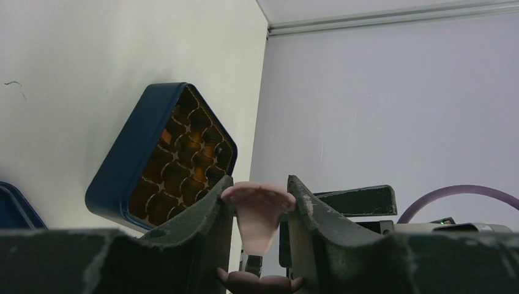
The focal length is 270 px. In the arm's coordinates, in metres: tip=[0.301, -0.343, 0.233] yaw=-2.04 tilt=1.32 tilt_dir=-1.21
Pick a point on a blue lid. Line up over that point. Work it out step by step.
Blue lid: at (18, 215)
Spot straight below the gripper: (22, 163)
Gap right in the image ~ -0.007 m
Gap up in the image ~ -0.044 m
Image right, in the arm's axes = (cos(yaw), sin(yaw)) = (cos(-2.04), sin(-2.04)) = (-0.452, -0.892)
Image up, in the arm's axes = (-sin(yaw), cos(yaw)) = (0.892, -0.452)
Move = gap right * image right + gap up * image up = -0.007 * (-0.452, -0.892) + (-0.044) * (0.892, -0.452) = (-0.036, 0.026) m
New position = tip + move = (0.301, -0.343) + (-0.036, 0.026) = (0.265, -0.317) m
Distance to move = sqrt((-0.036)**2 + 0.026**2) = 0.044 m
Lined up already (within 0.02 m)? 0.044 >= 0.02, so no
